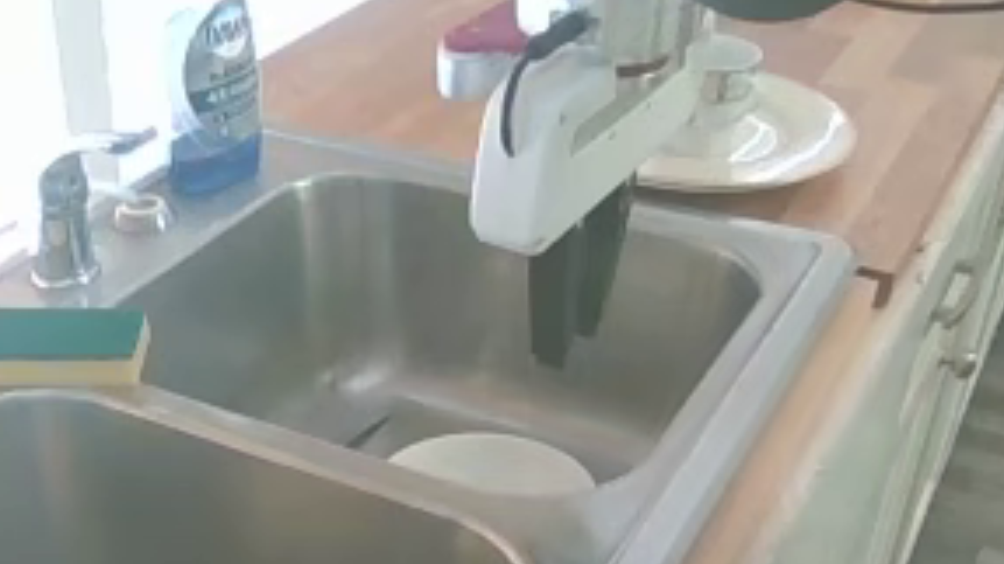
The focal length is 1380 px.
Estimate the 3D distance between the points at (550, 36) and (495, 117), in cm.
4.2
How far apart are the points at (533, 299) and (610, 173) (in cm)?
7.6
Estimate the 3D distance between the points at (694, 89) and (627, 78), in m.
0.12
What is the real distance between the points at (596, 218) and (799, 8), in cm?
23.5
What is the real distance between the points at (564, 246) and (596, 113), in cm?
6.9
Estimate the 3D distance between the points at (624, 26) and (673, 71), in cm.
11.1
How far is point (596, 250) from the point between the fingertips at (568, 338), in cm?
4.9
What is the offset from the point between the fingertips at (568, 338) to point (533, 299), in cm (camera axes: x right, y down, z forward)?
-2.6, -1.8, -4.2
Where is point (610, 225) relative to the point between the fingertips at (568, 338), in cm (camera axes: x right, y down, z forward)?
1.8, -5.8, -2.1
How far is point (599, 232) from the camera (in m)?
0.73
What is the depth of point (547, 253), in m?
0.68
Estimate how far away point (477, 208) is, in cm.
62.5
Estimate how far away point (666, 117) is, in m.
0.72
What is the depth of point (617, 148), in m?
0.67
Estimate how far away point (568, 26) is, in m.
0.61
